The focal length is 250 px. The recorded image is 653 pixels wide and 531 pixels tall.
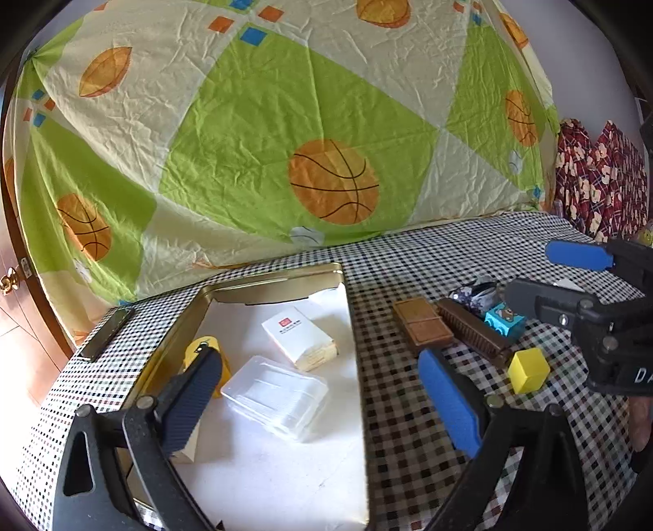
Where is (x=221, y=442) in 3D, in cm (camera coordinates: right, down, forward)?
(-7.8, 13.0, 15.8)

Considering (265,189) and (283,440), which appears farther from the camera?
(265,189)

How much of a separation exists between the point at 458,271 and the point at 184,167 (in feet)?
1.527

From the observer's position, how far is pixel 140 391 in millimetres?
169

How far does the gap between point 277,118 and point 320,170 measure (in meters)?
0.116

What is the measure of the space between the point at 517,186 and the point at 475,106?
0.780 ft

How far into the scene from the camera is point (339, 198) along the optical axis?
41.5cm

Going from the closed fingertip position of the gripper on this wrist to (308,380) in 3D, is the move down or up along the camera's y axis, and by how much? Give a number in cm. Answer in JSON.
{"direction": "down", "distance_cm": 4.5}

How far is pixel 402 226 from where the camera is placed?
0.469 m

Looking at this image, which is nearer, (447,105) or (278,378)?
(278,378)

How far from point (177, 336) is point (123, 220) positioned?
299mm

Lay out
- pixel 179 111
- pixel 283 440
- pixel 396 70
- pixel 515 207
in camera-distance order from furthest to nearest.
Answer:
1. pixel 515 207
2. pixel 396 70
3. pixel 179 111
4. pixel 283 440

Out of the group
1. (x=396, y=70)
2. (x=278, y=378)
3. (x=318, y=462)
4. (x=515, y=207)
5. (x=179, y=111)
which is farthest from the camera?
(x=515, y=207)

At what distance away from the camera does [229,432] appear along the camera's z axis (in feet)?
0.549

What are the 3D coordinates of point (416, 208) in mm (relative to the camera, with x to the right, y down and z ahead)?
(191, -140, 450)

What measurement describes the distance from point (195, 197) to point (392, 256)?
1.163 ft

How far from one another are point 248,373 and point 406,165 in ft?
1.388

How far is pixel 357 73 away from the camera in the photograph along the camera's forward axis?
0.322m

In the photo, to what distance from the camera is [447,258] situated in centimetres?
36.7

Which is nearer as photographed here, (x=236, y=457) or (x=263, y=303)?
(x=236, y=457)

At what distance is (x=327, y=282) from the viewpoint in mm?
317

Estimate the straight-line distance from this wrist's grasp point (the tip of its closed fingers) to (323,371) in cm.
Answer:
9.5

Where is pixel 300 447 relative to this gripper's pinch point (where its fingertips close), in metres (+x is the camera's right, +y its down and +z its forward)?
(-0.013, 0.086, 0.019)

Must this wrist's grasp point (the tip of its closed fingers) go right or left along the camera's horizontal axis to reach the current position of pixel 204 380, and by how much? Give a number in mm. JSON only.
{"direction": "left", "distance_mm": 49}

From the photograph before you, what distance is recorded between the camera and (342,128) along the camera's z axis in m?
0.364

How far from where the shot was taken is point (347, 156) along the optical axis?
38.8 cm

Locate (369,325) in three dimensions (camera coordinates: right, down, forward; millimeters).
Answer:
(56, 51, 270)
